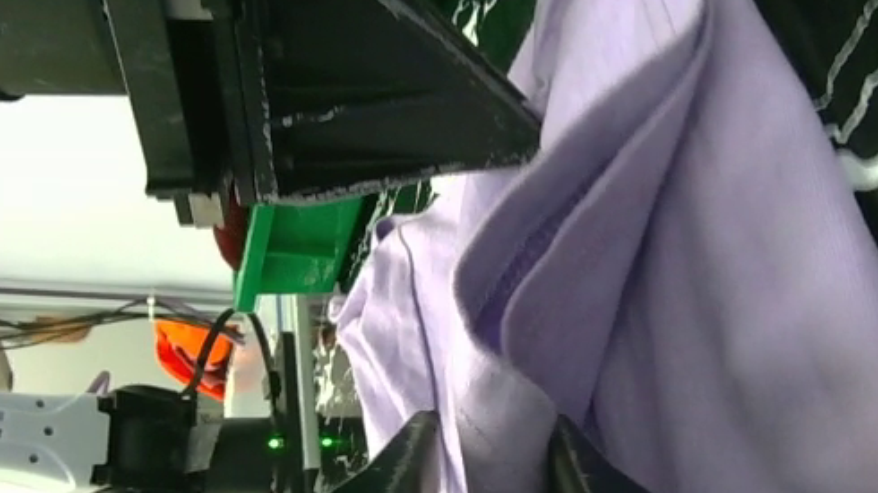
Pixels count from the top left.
Query: camera to the lavender cloth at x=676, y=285 distance pls
Result: 14.9 centimetres
Query: How far left or right of the fingertips is the lavender cloth?
Result: right by 4.0 centimetres
